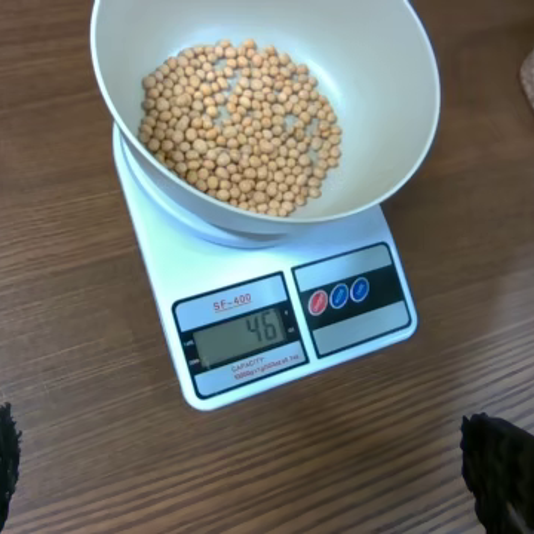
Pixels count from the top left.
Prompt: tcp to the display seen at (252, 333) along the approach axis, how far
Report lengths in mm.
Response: 157

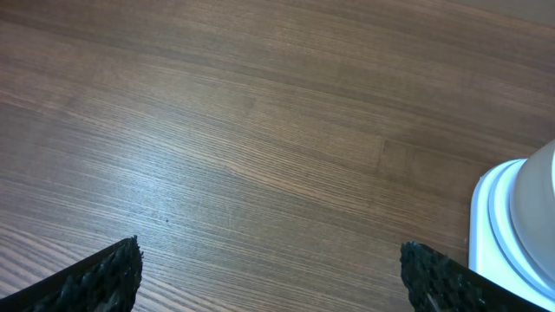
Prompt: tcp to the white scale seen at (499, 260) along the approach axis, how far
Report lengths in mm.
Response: 124

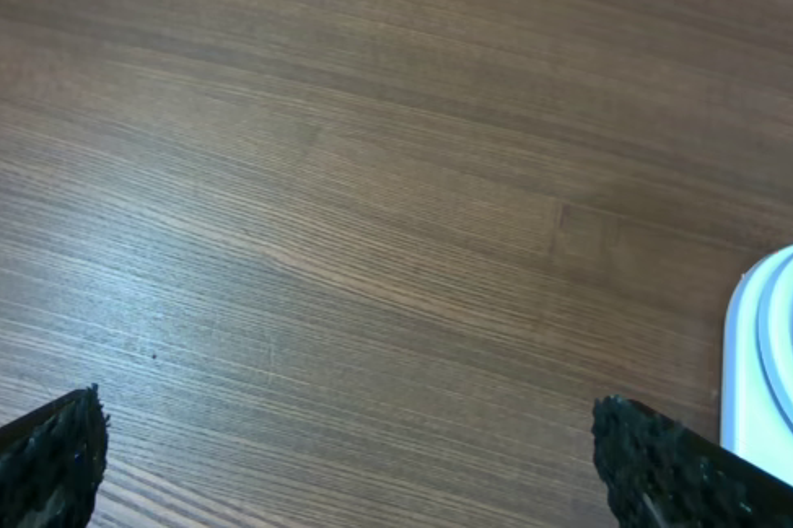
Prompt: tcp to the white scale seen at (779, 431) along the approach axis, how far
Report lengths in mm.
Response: 123

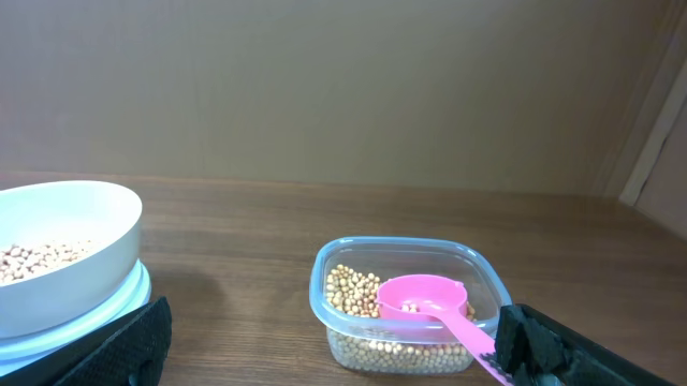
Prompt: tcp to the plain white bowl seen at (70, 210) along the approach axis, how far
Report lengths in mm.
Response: 239

